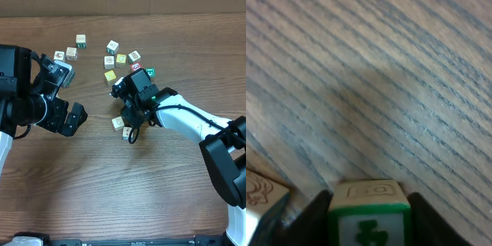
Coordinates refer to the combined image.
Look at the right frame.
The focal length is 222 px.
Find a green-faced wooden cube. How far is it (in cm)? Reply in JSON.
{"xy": [367, 201], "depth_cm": 7.9}
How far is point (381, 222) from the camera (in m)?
0.076
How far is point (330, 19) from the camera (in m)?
0.107
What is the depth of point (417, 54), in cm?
10.9
